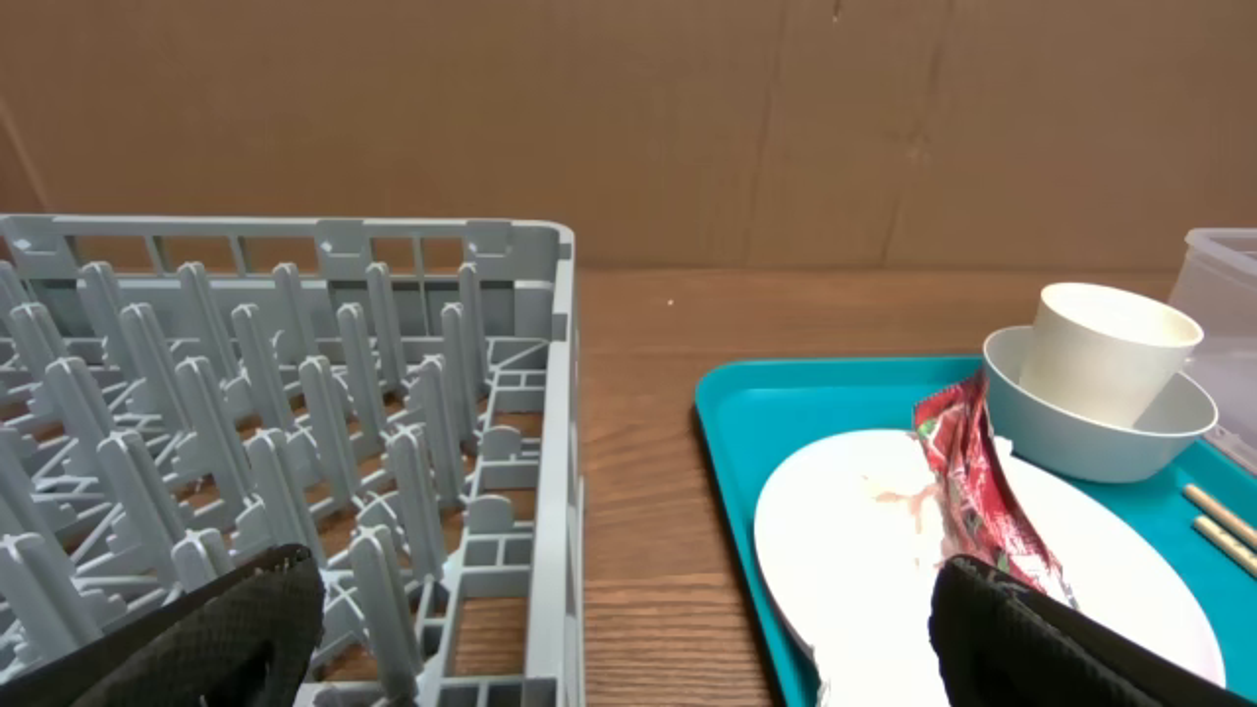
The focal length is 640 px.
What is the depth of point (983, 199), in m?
0.62
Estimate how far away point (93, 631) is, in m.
0.21
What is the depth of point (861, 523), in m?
0.32
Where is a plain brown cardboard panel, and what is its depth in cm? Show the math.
Pixel: (786, 118)
Edges: (768, 120), (912, 142)
Apparent size = √((912 − 768)² + (142 − 120)²) = 146 px
Physical size ≈ 13.8 cm
Depth = focal length × physical size ÷ apparent size = 640 × 13.8 ÷ 146 = 60.5 cm
